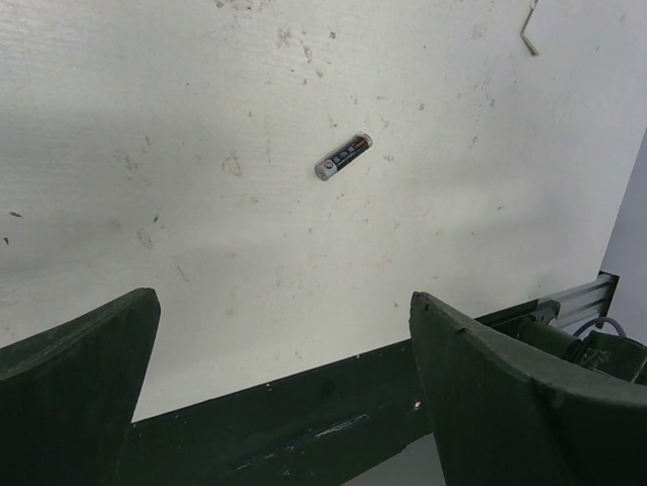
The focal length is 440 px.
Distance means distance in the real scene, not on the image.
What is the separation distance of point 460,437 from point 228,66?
191 millimetres

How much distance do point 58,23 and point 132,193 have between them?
2.92 inches

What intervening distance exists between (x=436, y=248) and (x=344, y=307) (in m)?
0.106

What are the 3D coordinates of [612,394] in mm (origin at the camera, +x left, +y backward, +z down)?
(-42, -65, 22)

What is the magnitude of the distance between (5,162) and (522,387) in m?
0.193

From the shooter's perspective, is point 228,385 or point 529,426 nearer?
point 529,426

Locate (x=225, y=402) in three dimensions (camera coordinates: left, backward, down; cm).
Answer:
(6.3, -27.7, 10.3)

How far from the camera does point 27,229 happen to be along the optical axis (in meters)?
0.178

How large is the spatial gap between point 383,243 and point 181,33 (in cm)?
19.9

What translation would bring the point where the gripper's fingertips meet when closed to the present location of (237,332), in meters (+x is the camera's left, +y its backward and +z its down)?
(0.039, -0.118, 0.036)

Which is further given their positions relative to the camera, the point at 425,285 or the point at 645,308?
the point at 645,308

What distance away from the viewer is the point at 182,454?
26.5cm

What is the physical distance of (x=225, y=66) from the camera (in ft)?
0.703

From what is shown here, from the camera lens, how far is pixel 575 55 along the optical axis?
435 millimetres

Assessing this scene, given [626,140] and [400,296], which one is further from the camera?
[626,140]

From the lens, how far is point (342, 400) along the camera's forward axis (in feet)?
1.166

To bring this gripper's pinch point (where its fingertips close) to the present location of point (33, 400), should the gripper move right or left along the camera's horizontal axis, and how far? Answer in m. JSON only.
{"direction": "left", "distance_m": 0.039}

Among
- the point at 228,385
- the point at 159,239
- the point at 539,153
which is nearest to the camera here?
the point at 159,239

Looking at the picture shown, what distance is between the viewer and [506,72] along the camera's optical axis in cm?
37.0

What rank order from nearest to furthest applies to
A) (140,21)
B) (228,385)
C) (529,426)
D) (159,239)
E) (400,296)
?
(529,426)
(140,21)
(159,239)
(228,385)
(400,296)

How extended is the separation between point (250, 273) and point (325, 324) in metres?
0.082

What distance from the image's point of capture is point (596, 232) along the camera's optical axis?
2.027ft

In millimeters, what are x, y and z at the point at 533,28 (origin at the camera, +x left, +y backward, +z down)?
(-174, -372, -177)

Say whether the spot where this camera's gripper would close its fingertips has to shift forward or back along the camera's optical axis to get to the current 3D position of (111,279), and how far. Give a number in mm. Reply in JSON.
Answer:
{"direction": "forward", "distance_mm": 59}

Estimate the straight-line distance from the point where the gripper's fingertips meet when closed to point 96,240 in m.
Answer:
0.106

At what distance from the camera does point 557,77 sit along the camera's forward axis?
426mm

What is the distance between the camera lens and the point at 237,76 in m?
0.219
